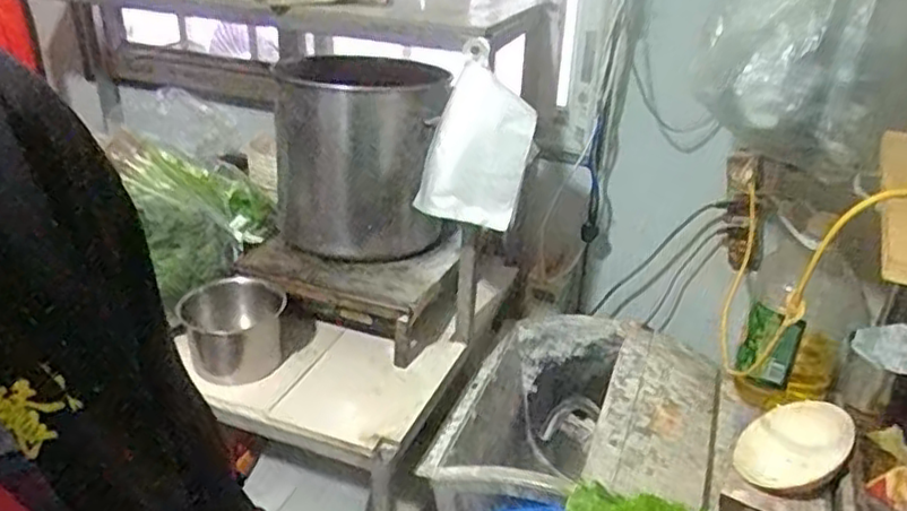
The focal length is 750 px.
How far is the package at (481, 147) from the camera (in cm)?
100.5
